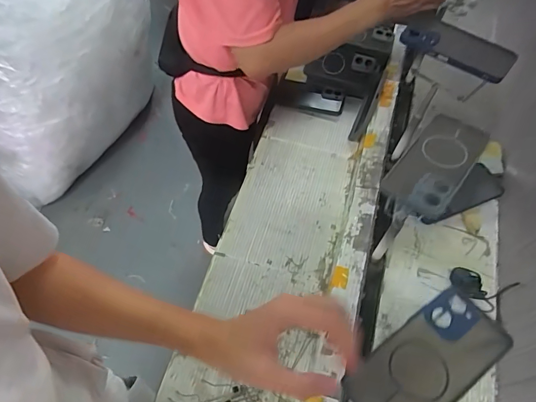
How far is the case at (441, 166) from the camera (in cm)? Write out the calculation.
Edge pixels: (465, 123), (408, 210)
Real size ≈ 13.0 cm
Apparent size = √((465 − 408)² + (210 − 123)²) = 104 px
Focal length ≈ 400 px
Distance from the camera = focal length × real size ÷ apparent size = 400 × 13.0 ÷ 104 = 50.0 cm
